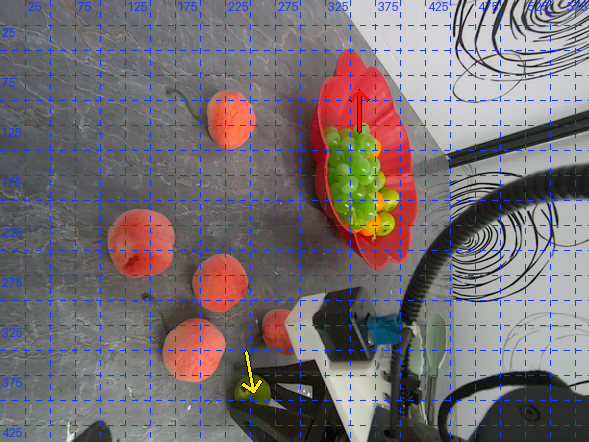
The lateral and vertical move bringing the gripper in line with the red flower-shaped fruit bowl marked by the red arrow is 14.7 centimeters to the right and 9.3 centimeters up.
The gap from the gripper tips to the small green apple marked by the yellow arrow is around 16.5 centimeters.
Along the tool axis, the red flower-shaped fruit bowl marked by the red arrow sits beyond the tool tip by 40.0 centimeters.
